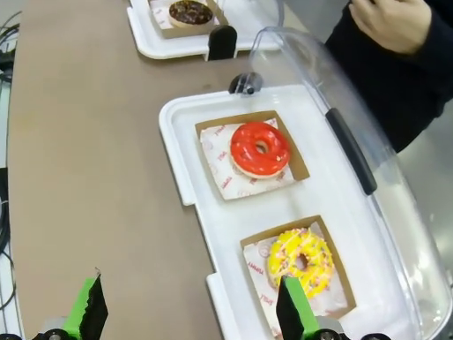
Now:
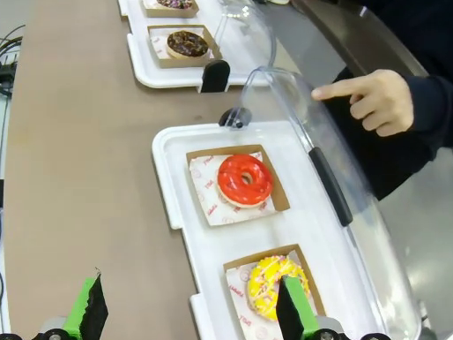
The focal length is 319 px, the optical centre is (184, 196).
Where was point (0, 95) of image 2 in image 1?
[3, 83]
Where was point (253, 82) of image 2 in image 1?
[261, 45]
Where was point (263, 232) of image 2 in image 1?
[283, 204]
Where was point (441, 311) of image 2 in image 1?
out of view
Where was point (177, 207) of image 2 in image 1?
[189, 183]
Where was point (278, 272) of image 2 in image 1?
[300, 246]
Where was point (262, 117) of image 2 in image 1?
[274, 82]
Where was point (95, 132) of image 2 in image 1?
[99, 110]
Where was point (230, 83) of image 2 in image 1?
[238, 49]
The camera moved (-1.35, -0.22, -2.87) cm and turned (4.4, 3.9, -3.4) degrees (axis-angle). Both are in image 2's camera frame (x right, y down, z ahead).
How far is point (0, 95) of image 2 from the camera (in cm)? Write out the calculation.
Match in image 1: (3, 83)
Lens distortion: too large to triangulate
Estimated depth ~ 72.7 cm
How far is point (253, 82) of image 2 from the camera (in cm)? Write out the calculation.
Match in image 1: (261, 45)
Lens distortion: too large to triangulate
Estimated depth ~ 44.1 cm
